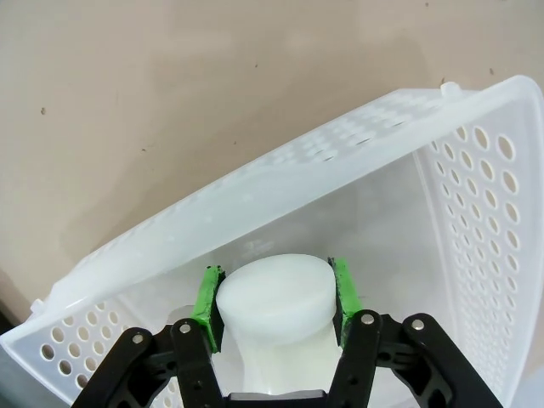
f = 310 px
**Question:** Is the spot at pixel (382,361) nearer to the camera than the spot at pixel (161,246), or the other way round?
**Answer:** spot at pixel (161,246)

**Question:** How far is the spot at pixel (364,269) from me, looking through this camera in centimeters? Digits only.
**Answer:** 16.3

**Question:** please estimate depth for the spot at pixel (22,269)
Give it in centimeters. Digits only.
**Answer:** 15.9

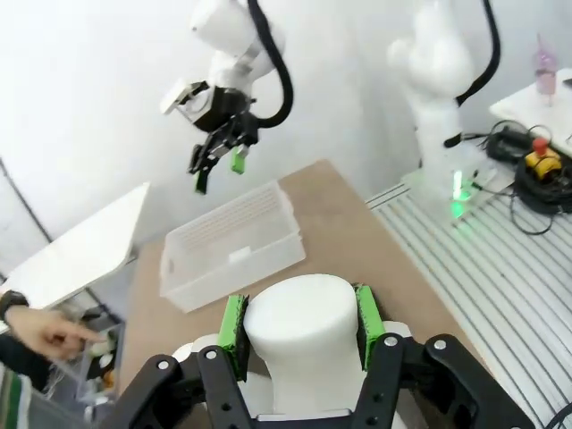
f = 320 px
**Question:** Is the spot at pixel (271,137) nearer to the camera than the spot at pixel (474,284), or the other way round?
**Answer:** spot at pixel (474,284)

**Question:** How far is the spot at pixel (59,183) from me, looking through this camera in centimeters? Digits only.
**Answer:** 136.3

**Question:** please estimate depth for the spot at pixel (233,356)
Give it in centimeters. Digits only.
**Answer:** 11.1

